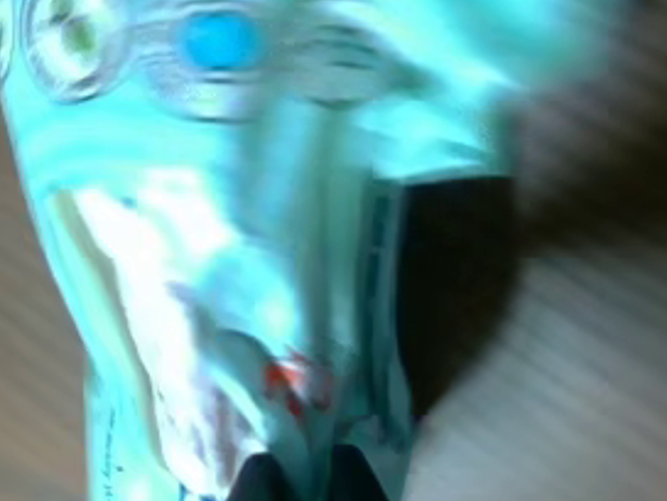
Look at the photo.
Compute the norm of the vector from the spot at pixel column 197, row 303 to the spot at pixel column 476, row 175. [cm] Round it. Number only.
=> 4
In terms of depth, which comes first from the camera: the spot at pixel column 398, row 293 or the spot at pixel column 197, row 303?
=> spot at pixel column 197, row 303
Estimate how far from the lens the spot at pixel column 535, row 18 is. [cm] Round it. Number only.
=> 9
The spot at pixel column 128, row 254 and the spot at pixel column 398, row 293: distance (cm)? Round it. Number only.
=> 4
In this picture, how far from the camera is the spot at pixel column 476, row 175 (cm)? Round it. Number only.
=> 10
